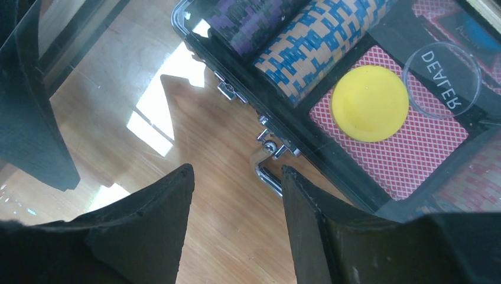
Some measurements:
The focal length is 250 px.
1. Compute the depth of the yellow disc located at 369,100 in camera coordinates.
16 cm.
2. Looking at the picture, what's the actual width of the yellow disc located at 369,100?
5 cm or so.
